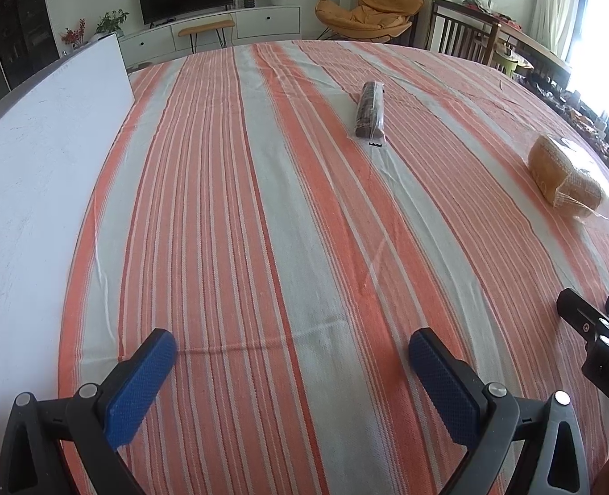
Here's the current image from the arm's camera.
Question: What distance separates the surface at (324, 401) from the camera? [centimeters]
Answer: 9.8 cm.

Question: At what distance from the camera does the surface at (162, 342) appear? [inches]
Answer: 3.7 in.

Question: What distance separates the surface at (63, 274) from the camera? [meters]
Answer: 0.116 m.

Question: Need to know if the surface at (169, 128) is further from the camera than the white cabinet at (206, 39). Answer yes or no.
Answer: No.

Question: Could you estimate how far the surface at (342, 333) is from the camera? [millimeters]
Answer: 115 mm.

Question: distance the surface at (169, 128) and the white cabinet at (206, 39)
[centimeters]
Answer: 252.5 cm.

